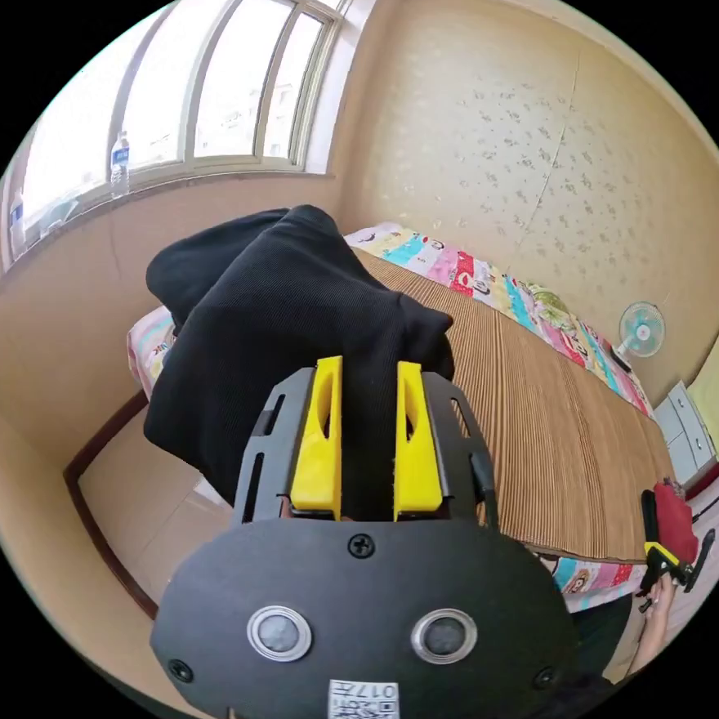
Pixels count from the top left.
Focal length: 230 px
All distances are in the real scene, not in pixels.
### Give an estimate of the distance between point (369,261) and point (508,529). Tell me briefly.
The straight-line distance between point (369,261) and point (508,529) is 1.00 m.

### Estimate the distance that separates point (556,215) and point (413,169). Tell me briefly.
From point (556,215) to point (413,169) it is 1.27 m.

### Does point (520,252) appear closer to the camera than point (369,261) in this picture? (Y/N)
N.

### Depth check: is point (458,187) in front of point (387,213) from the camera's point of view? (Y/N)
Y.

